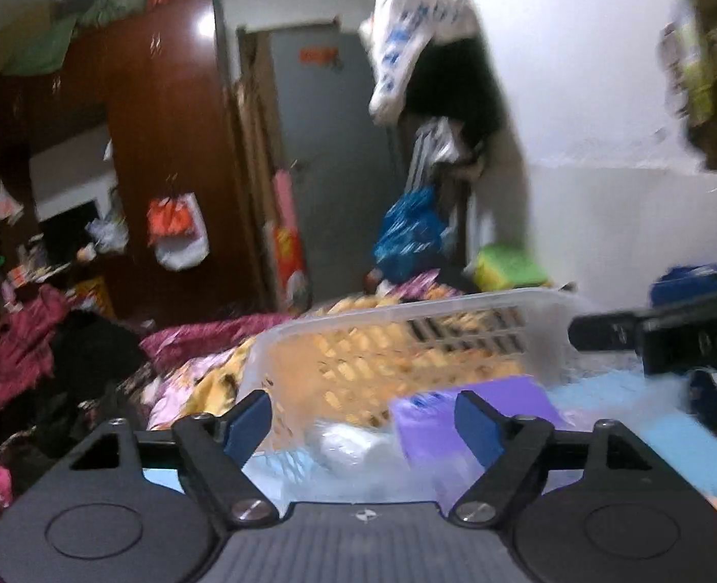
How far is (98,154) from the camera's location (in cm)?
224.3

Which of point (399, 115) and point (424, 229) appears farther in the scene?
point (424, 229)

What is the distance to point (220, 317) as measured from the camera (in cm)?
232.0

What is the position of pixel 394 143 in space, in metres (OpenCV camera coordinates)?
(0.247, -1.038, 2.531)

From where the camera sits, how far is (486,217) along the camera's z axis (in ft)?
4.783

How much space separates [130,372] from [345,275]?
5.999ft

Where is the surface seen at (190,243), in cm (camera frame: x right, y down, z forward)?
(-100.5, -29.3, 211.6)

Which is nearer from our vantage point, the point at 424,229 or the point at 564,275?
the point at 564,275

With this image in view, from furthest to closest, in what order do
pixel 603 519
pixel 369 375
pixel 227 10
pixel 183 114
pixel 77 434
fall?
1. pixel 227 10
2. pixel 183 114
3. pixel 77 434
4. pixel 369 375
5. pixel 603 519

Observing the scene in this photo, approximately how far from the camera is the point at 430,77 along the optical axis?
3.531 ft

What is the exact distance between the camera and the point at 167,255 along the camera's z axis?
2.105m

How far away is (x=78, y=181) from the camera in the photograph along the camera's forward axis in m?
2.268

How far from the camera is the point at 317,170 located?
2.471 meters

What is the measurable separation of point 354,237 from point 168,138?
4.667ft

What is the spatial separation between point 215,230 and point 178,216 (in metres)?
0.246

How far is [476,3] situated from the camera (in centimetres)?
105.8

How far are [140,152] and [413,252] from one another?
1743 millimetres

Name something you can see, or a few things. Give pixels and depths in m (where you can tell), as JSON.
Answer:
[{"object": "purple tissue pack", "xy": [428, 431], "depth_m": 0.238}, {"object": "white paper roll", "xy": [347, 446]}, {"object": "white wall", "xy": [618, 229], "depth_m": 0.779}, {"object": "translucent white plastic basket", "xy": [414, 321], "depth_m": 0.322}, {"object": "wardrobe", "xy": [158, 153], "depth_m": 1.960}]
